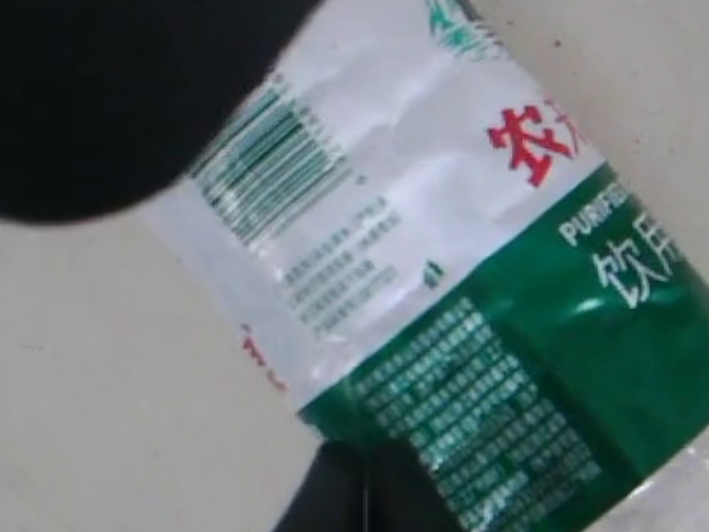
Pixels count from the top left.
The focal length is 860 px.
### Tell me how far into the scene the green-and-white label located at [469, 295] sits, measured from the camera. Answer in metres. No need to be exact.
0.12 m.

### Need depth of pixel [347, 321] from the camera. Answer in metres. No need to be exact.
0.12 m.

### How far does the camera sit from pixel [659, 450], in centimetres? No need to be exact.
12 cm.

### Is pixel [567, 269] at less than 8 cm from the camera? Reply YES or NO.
NO.

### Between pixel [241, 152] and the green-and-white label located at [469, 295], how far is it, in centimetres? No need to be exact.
4 cm.

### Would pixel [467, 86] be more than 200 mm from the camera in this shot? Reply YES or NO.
NO.

